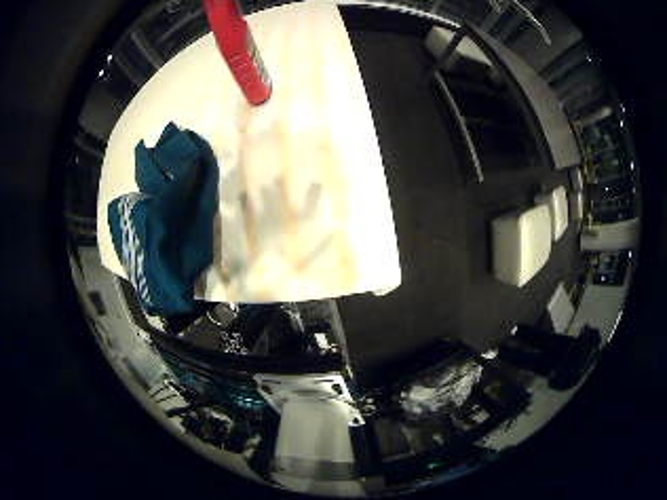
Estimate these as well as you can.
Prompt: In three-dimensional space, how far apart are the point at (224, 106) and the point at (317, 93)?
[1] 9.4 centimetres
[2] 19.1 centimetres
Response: [2] 19.1 centimetres

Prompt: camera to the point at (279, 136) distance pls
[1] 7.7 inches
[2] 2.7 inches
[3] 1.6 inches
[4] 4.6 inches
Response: [1] 7.7 inches

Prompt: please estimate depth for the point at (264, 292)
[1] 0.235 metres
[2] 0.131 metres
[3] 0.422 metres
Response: [1] 0.235 metres

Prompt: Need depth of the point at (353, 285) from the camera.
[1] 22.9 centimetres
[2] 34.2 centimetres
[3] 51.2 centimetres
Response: [1] 22.9 centimetres

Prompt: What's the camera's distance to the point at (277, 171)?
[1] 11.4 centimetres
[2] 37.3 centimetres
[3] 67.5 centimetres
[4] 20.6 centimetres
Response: [4] 20.6 centimetres

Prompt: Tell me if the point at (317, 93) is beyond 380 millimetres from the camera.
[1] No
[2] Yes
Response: [1] No

